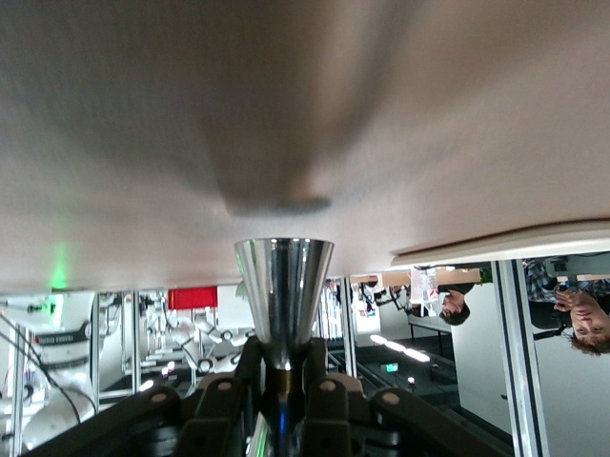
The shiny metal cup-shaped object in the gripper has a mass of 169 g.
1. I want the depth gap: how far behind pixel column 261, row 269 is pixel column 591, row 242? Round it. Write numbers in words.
Five inches.
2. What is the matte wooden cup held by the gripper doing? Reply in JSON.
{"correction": "The cup-shaped object is shiny silver metal, not matte wood", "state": "held in the black gripper close to the pale surface"}
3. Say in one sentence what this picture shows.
An upside-down view of a black gripper holding a shiny metal cup-shaped object near a pale surface, with robot arms and people in the room behind.
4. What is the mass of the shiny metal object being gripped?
169 g
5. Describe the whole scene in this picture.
The view is upside down, with a pale, smooth surface filling the top and a black gripper at the bottom holding a shiny metal cup-shaped object. Behind it is a lab-like room with white robot arms, metal frames and a red object. Two people can be seen on the right, also upside down.
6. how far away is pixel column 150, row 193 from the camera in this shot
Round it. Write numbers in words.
Four inches.
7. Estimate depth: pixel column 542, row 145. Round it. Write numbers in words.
Four inches.
